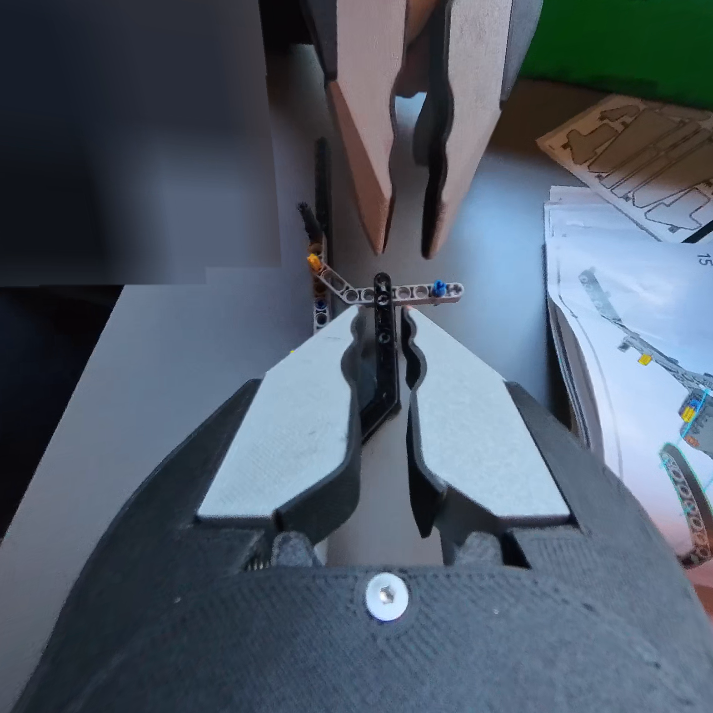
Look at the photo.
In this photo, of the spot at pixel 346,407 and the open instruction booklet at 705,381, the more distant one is the open instruction booklet at 705,381.
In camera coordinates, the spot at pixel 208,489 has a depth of 7.1 cm.
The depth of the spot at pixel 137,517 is 6.7 cm.
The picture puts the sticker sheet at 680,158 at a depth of 19.6 cm.
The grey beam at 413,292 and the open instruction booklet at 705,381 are 12.5 cm apart.
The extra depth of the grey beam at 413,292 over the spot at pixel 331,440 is 8.1 cm.
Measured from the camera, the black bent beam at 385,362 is 15.4 cm away.
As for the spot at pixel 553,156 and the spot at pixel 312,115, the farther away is the spot at pixel 312,115.
